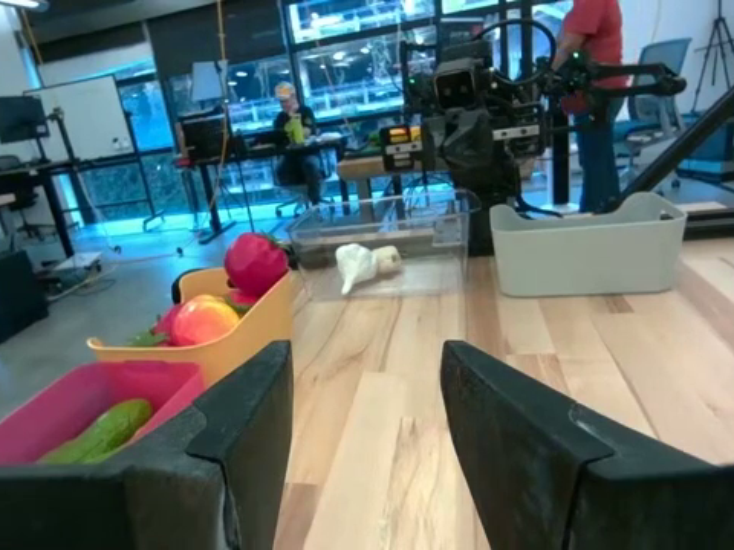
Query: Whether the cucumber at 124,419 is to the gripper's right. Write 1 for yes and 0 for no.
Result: 0
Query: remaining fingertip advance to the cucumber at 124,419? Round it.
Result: 0.23 m
